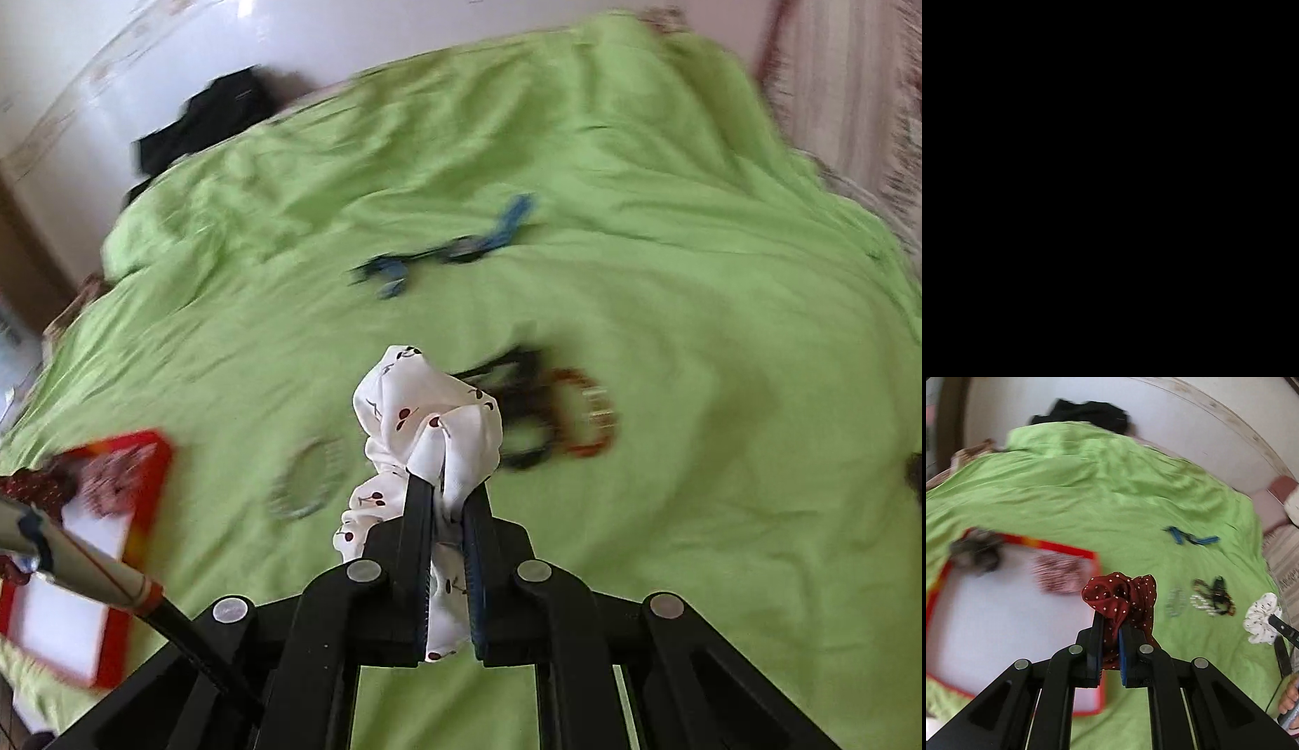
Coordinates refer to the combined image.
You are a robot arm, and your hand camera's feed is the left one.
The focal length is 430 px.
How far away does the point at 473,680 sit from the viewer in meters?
0.180

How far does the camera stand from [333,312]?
0.431m

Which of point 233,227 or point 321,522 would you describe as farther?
point 233,227

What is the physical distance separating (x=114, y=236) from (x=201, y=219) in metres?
0.280

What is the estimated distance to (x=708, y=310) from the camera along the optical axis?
0.301 m

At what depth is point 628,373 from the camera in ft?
0.944

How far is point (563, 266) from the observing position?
1.256 feet

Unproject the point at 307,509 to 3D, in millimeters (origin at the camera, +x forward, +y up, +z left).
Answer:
(285, -96, 109)

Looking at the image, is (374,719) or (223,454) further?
(223,454)

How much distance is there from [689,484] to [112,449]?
21.08 inches

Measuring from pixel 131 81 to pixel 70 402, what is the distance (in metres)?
0.744

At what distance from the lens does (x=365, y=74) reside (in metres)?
0.467

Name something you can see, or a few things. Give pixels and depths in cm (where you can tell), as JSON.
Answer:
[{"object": "white scrunchie", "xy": [426, 417], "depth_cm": 11.9}, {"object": "pale bead ring", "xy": [307, 476]}, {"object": "amber band", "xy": [588, 423]}, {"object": "blue-strapped watch", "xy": [447, 248], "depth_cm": 45.7}]

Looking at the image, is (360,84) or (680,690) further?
(360,84)

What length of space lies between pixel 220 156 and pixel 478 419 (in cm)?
71.0

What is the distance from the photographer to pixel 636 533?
0.696ft

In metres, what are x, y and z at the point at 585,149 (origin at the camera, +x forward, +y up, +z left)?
(0.414, 0.245, -0.138)

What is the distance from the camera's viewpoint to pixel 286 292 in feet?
1.588
